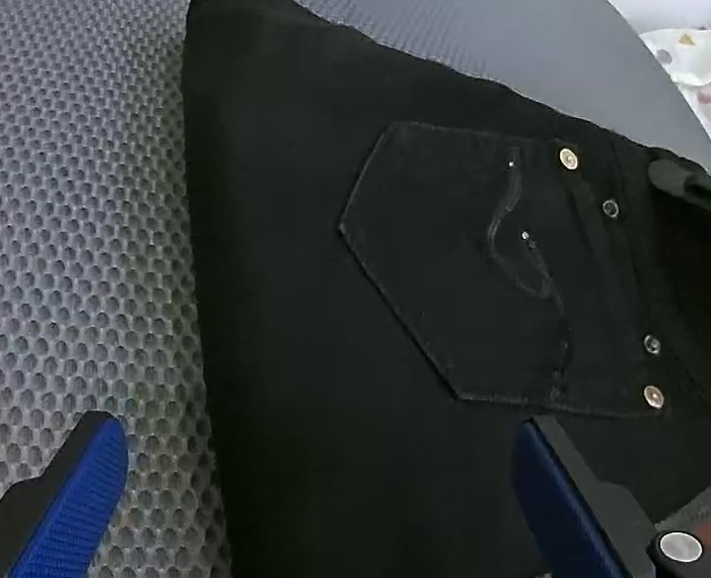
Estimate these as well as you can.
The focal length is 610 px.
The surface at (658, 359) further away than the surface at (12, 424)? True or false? true
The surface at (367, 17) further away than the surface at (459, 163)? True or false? true
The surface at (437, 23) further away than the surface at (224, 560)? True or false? true
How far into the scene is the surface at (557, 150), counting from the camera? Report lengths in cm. about 25.7cm
